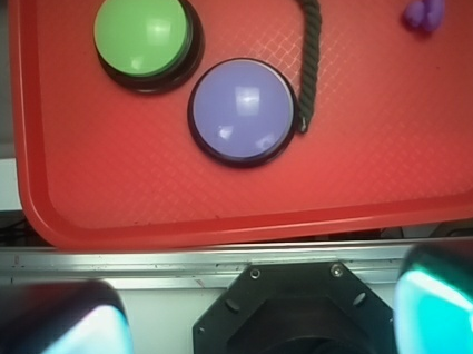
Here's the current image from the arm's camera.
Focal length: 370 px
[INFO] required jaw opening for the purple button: 0.08 m
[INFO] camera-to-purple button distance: 0.27 m
